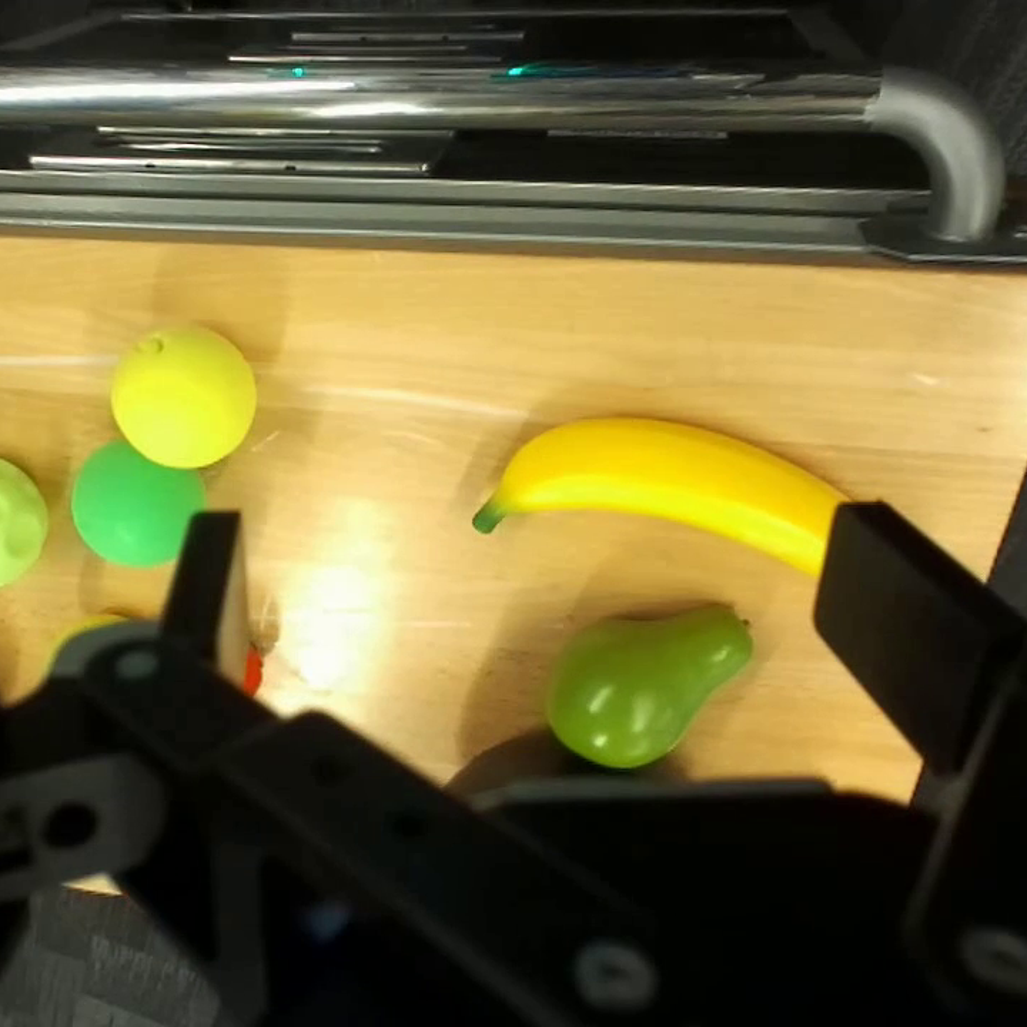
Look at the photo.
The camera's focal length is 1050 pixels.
### If this photo were rotated 90 degrees counterclockwise, would the yellow ball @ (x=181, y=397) end up nearer the top or bottom?
bottom

### Assuming the lens faces north, is the yellow ball west or east of the yellow banana?
west

### If the picture were mirrored top-to-bottom, would the green pear-shaped fruit @ (x=644, y=668) then sit nearer the top edge than the yellow ball?
yes

